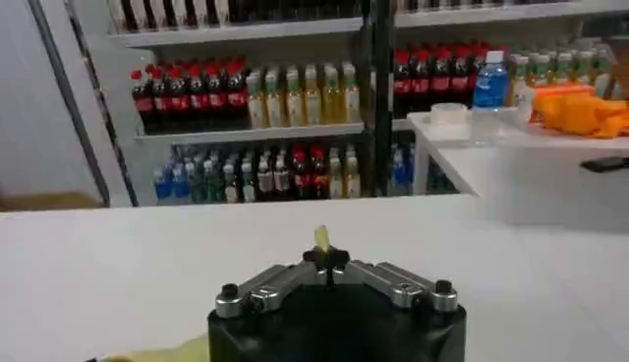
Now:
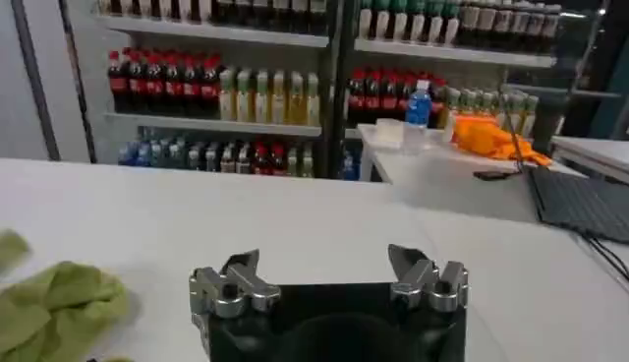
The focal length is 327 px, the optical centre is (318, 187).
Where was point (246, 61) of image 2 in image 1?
[273, 59]
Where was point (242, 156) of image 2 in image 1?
[279, 165]
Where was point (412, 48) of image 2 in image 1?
[462, 14]
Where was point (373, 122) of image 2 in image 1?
[428, 109]
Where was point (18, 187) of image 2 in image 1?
[23, 251]
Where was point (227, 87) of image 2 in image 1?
[255, 91]
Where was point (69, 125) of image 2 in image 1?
[109, 150]
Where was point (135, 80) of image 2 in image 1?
[159, 98]
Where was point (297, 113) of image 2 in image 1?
[334, 110]
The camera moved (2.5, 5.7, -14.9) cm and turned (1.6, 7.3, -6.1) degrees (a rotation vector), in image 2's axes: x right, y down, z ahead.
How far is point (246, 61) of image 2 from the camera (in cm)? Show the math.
Match in image 1: (273, 59)
Lens distortion: small
With the camera's turn undone = (273, 59) rotated by (-1.6, -7.3, 6.1) degrees = (244, 60)
Parallax in x = 244 - 246 = -2 px, too small to triangulate
Depth by eye: about 158.1 cm
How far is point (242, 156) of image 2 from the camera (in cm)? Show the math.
Match in image 1: (279, 165)
Lens distortion: small
With the camera's turn undone = (279, 165) rotated by (-1.6, -7.3, 6.1) degrees = (238, 167)
Parallax in y = 167 - 156 = 11 px
Pixels from centre = 167 - 187 = -20 px
Depth = (focal length * move down - pixels from centre * move ahead) / parallax = (327 * 5.7 - (-20) * (-14.9)) / 11 = (1863.9 - 298) / 11 = 1565.9 / 11 = 142.4 cm
